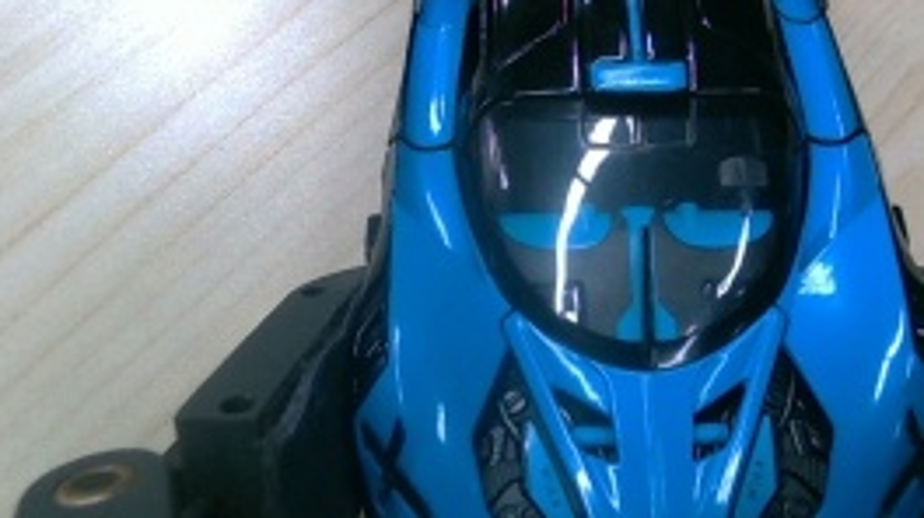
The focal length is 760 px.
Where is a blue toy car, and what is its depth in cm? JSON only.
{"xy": [656, 383], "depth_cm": 7.3}
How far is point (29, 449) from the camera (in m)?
0.104
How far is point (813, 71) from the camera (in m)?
0.090
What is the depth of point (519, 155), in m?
0.082
